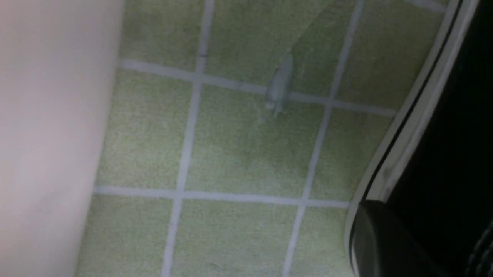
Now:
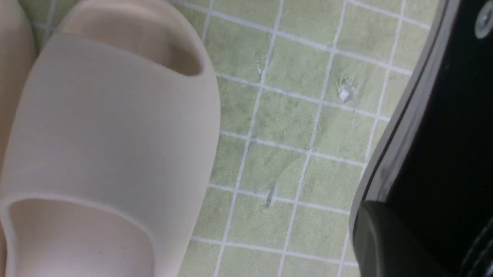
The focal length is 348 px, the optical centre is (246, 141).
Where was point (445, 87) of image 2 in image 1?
moved
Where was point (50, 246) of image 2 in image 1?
out of view
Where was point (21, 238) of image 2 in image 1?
out of view
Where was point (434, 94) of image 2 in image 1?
moved
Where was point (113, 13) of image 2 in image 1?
out of view
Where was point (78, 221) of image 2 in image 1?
out of view
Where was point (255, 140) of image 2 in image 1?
out of view
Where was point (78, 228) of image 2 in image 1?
out of view
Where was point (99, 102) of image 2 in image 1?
out of view
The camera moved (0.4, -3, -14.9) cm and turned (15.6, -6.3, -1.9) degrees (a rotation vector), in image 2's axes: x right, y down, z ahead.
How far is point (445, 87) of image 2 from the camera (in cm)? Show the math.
Same point in image 1: it moved, so can't triangulate
Estimated depth ≈ 10.1 cm
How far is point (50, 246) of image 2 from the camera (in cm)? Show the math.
Same point in image 1: out of view, so can't triangulate
Estimated depth ≈ 21.7 cm
